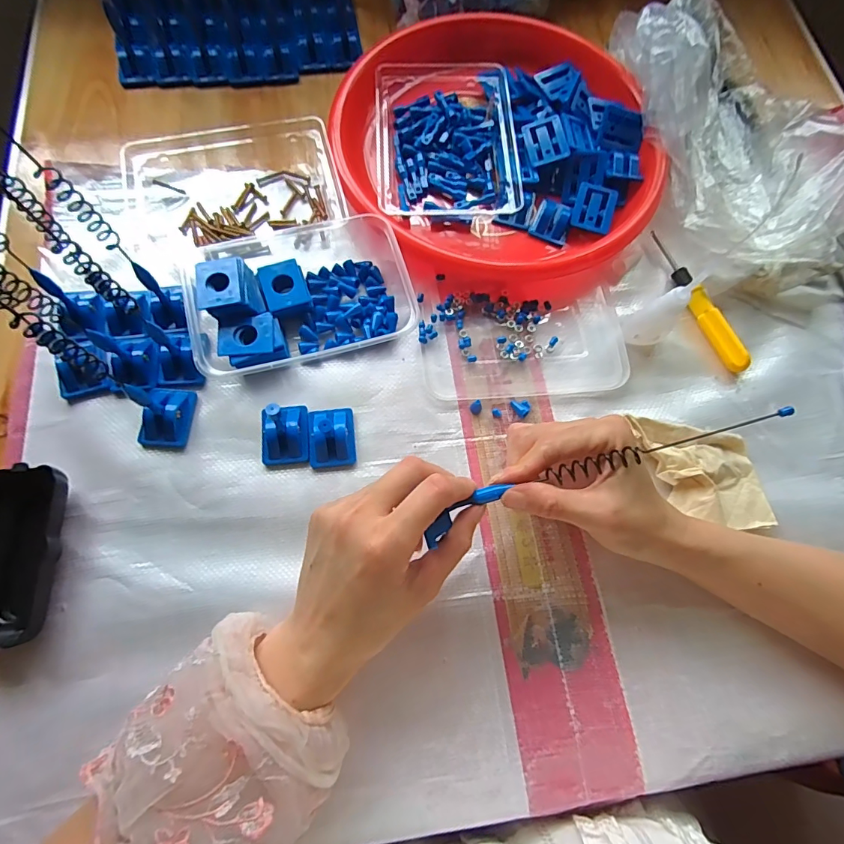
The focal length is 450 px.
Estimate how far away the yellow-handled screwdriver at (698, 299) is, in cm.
38.9
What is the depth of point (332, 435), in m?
0.328
